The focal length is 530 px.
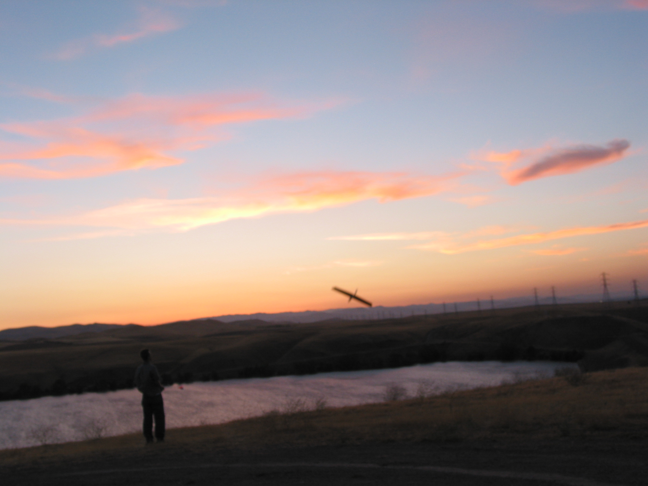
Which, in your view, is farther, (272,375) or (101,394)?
(272,375)

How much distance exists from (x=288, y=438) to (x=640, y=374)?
67.4ft

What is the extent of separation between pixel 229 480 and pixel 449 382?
49.8 meters

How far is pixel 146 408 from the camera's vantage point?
1352 cm

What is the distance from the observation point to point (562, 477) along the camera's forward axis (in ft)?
24.6

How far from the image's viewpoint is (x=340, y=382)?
64.9m

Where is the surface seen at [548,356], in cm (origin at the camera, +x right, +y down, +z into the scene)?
(3186, 1616, 7581)

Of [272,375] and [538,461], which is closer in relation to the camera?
[538,461]

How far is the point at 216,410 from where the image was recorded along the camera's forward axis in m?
46.8

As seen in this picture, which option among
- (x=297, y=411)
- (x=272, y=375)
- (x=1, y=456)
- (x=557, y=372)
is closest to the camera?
(x=1, y=456)

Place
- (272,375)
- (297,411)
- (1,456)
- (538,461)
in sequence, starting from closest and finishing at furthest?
(538,461)
(1,456)
(297,411)
(272,375)

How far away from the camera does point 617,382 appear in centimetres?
2216

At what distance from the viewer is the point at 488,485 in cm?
738

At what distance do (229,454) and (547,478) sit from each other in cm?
638

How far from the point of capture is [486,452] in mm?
9562

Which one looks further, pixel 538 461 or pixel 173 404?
pixel 173 404

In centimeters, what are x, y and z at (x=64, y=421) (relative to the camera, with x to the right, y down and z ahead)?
(-2246, 1539, 4606)

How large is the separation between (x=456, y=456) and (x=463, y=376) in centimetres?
5451

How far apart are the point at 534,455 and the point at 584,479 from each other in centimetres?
164

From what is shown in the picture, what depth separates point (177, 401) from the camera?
177 ft

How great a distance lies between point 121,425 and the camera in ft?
138

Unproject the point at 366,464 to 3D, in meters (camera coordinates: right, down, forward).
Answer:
(0.75, 3.86, 9.31)

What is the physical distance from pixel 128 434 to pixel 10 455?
5.30m
